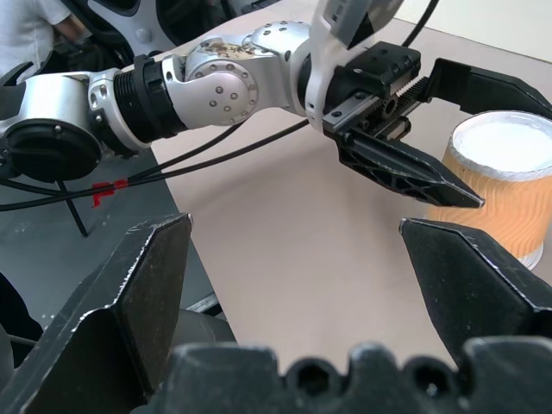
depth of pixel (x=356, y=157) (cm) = 18.9
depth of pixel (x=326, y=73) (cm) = 20.3
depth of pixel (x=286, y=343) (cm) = 21.7
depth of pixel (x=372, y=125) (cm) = 20.4
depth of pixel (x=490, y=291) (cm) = 6.6
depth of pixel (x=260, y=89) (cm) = 24.9
